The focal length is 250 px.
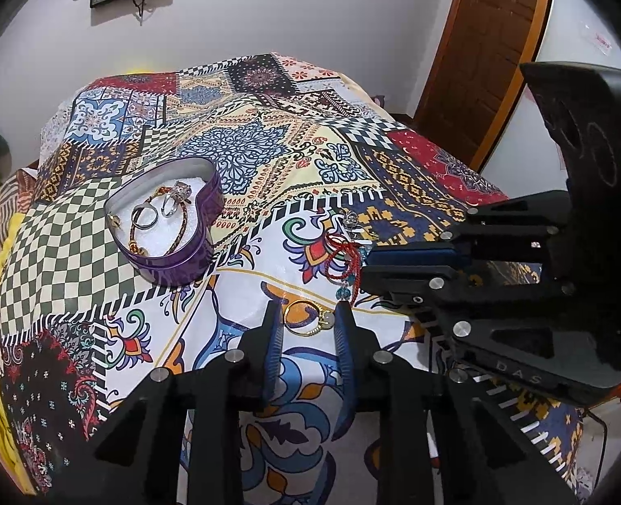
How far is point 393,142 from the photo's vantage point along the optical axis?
0.293 meters

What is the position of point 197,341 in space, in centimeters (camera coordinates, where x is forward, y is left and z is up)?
(12.6, 6.4, -5.1)

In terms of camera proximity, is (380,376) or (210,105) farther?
(210,105)

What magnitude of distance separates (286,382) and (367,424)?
0.040 metres

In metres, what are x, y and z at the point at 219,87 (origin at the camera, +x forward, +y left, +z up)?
(0.506, 0.230, 0.415)

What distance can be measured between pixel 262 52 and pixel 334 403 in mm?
1519

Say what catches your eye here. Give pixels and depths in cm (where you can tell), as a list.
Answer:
- red cord bracelet (342, 257)
- bedspread (269, 147): 23.8 cm
- purple heart-shaped tin (175, 265): 14.4 cm
- gold ring (308, 322)
- wooden door (481, 57)

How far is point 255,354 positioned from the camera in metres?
0.082

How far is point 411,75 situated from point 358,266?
7.256 feet

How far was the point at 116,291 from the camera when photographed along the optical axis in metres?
0.145

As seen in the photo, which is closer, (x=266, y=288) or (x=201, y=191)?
(x=266, y=288)

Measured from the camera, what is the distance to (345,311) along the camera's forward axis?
4.38 inches

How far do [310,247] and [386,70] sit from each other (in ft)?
6.503

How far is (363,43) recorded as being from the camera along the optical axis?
3.958 ft

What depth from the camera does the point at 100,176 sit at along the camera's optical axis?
0.226 m

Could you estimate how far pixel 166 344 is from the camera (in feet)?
0.422

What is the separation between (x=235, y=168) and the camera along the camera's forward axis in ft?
0.729

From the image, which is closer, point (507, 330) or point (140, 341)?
point (507, 330)
